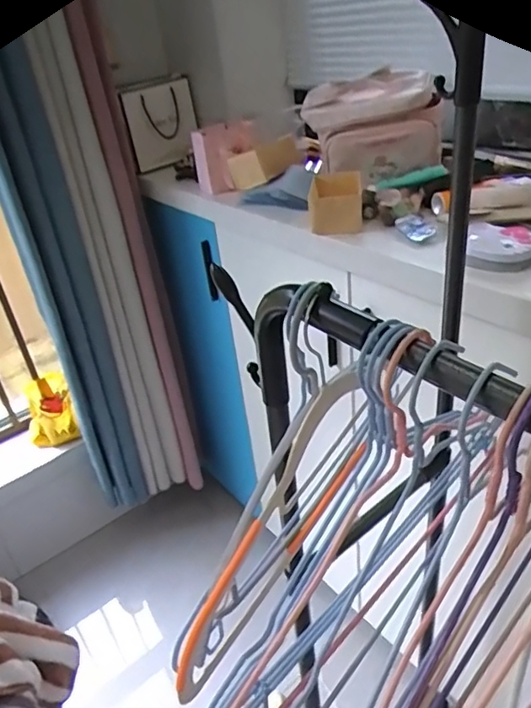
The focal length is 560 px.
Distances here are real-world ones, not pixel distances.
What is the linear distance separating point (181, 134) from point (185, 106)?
0.214 feet

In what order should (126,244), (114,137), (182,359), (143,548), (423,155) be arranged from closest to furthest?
(423,155) < (114,137) < (126,244) < (182,359) < (143,548)

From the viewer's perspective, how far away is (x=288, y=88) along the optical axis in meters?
1.382

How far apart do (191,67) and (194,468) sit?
1.242 metres

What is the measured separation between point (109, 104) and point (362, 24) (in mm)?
575

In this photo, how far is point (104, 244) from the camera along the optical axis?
1354 mm

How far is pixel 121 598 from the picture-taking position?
2143 mm

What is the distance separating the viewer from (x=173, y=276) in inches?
59.64

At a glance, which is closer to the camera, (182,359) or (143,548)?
(182,359)

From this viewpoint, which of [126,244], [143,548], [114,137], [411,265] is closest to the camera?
[411,265]

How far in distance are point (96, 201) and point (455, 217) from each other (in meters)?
0.930

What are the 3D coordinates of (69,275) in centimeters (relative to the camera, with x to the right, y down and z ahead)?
(-47.1, -18.9, 133.4)

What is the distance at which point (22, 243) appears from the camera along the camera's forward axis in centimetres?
124.3

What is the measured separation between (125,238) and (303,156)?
483mm

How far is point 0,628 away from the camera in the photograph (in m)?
0.667

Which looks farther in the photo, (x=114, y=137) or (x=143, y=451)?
(x=143, y=451)

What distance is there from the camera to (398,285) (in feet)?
2.893

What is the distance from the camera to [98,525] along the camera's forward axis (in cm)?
188.4

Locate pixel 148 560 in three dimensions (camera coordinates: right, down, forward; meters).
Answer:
(-0.436, 0.769, 2.072)

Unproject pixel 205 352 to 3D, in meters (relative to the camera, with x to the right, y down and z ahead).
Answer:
(-0.187, -0.004, 1.724)

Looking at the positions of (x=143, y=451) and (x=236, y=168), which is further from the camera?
(x=143, y=451)

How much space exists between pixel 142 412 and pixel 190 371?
0.637ft

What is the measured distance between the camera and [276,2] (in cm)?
124.4
